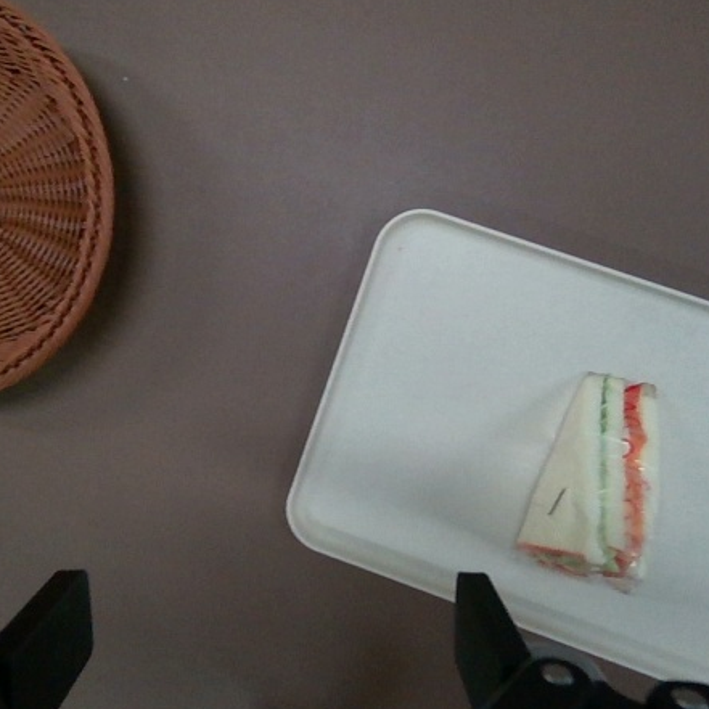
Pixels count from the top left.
Input: What is the true length of the plastic-wrapped sandwich at (594, 500), not its size in pixels? [mm]
Output: 142
Input: Tell me how far into the scene the plastic-wrapped sandwich at (594, 500) sits, measured from the camera. [mm]
Output: 415
